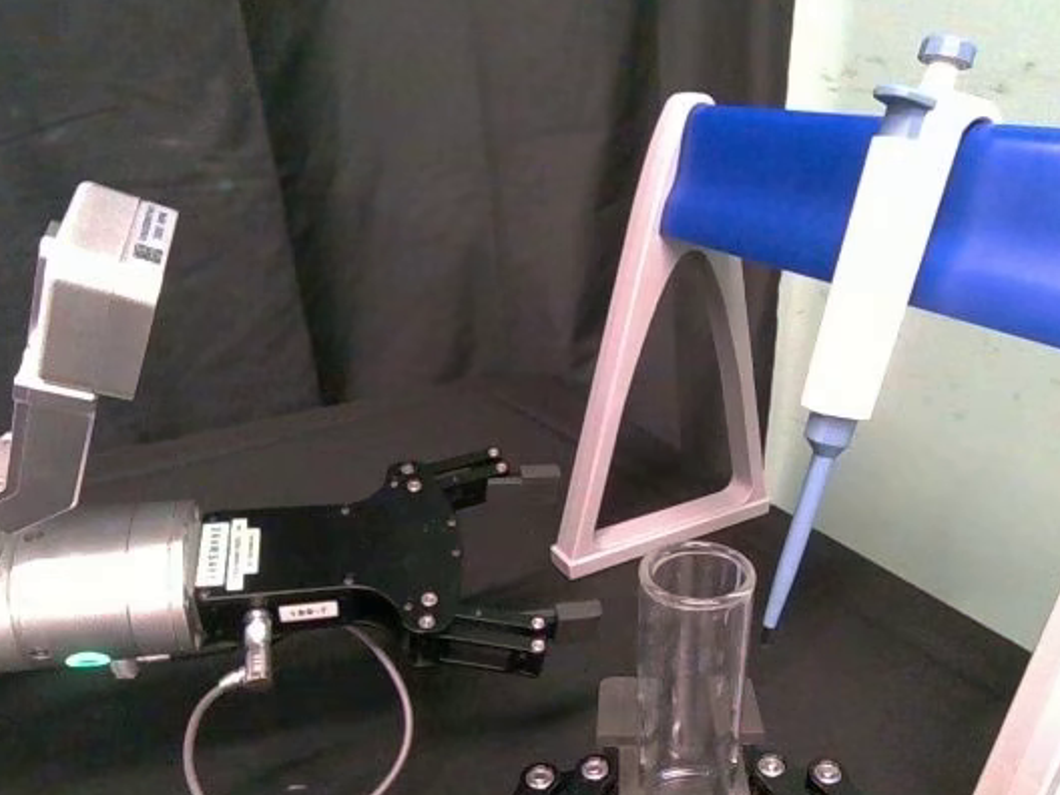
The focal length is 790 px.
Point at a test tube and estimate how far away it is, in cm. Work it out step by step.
Position in the image: (693, 583)
Endpoints: (637, 699), (740, 704)
Size in the image = √((740 - 637)² + (704 - 699)²) = 103 px
Physical size ≈ 1.8 cm
Depth = focal length · physical size / size in the image = 790 · 1.8 / 103 = 13.8 cm
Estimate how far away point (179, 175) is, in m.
0.582
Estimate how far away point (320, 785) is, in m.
0.346
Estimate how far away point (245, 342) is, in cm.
65.8
